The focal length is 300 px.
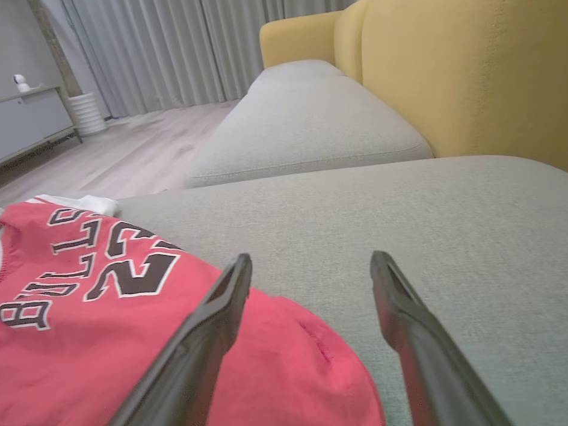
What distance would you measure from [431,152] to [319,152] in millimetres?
241

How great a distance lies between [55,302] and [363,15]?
1.64 m

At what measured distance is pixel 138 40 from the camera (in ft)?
11.33

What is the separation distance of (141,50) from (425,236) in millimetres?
4088

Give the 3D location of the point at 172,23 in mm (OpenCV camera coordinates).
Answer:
(-1177, -2011, 3352)

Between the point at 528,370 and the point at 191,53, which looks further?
the point at 191,53

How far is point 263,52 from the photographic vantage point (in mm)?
2675

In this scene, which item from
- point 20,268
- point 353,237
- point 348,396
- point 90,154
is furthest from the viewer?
point 90,154

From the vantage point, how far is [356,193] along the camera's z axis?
35.3cm

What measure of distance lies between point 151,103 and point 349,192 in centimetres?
402.0

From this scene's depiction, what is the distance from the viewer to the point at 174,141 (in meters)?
2.37

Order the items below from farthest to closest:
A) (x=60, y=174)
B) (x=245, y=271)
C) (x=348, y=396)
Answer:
1. (x=60, y=174)
2. (x=348, y=396)
3. (x=245, y=271)

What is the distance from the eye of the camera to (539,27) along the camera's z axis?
16.54 inches

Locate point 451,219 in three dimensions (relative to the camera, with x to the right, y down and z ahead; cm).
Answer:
(16.5, 0.6, 28.0)

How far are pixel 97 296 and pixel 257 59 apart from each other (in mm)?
3707

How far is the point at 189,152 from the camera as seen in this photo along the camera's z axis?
6.718 feet

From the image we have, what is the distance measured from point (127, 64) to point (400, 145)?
12.795 feet

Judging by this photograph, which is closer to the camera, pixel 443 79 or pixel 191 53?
pixel 443 79

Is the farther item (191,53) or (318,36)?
(191,53)

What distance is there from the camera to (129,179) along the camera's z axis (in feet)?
5.79

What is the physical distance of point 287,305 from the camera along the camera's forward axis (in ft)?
0.66

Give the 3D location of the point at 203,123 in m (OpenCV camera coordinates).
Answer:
(-0.715, -0.791, 2.767)

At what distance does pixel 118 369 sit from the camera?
169 millimetres
